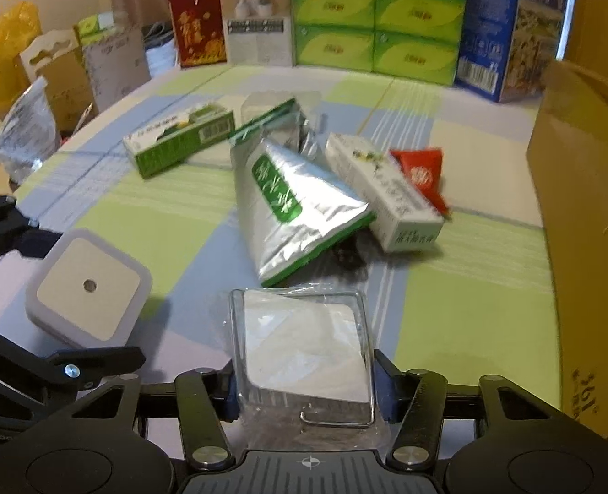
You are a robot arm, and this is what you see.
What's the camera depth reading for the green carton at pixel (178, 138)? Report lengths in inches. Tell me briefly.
Looks like 12.6 inches.

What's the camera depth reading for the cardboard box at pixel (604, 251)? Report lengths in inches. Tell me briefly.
Looks like 5.4 inches.

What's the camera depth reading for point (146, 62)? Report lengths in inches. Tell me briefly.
Looks like 46.5 inches.

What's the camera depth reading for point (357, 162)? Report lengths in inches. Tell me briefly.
Looks like 9.8 inches.

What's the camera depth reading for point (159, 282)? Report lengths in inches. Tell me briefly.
Looks like 8.7 inches.

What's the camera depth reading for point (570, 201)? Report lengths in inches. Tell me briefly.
Looks like 7.7 inches.

